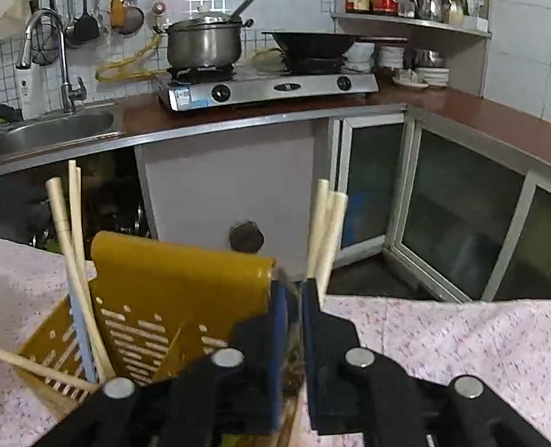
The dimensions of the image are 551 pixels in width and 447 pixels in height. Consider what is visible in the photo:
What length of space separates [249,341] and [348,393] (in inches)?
1.19

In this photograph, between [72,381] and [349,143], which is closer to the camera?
[72,381]

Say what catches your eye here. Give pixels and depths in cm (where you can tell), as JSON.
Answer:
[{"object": "holder", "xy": [173, 296], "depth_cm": 18.4}, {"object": "chopstick", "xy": [1, 353]}]

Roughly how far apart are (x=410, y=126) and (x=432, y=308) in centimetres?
97.3

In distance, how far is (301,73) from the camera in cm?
108.3

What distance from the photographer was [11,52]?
96.7 cm

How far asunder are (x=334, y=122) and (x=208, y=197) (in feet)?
1.503

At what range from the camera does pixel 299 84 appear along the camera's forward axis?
3.375 feet

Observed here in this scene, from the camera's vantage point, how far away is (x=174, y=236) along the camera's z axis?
3.549ft

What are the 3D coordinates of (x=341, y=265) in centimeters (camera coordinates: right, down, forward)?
(27.1, 17.5, 143.5)

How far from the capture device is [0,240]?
44.4cm

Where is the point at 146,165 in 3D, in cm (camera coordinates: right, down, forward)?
(-35.6, -15.3, 91.7)

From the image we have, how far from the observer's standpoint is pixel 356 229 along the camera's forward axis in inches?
53.76

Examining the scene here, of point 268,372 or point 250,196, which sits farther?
point 250,196

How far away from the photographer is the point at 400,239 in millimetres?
1404

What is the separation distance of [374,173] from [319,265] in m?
1.165

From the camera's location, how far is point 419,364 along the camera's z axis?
0.287m

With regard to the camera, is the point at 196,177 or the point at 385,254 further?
the point at 385,254
